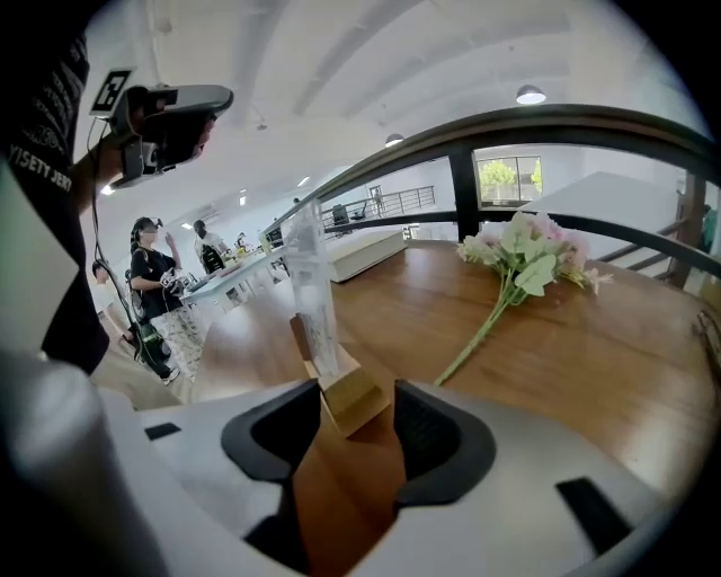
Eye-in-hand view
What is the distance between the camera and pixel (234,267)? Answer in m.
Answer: 1.200 metres
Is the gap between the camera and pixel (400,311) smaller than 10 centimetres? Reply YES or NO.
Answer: NO
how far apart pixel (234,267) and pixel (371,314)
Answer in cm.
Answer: 145.0 centimetres
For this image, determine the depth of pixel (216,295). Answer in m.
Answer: 0.877 metres
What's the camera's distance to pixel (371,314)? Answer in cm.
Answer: 22.4 centimetres
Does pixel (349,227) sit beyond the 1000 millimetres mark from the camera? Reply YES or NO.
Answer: NO
